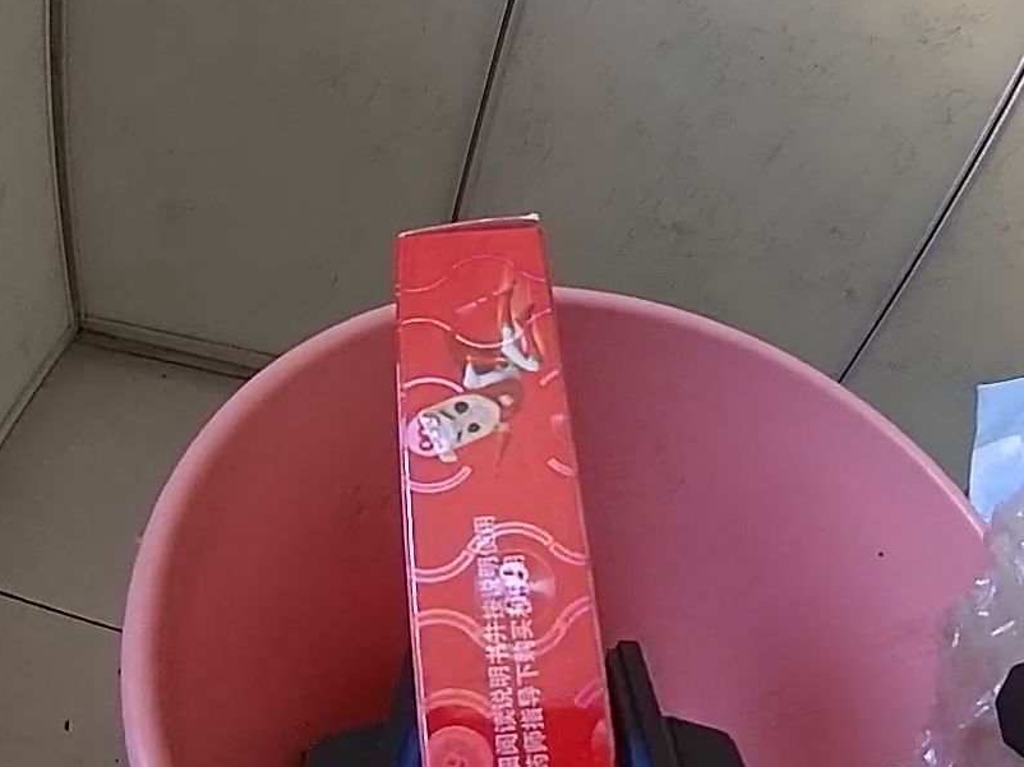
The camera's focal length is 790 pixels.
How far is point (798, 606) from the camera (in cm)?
25.6
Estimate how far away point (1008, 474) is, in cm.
27.9
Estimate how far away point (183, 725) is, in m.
0.12
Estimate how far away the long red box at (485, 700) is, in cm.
9.6
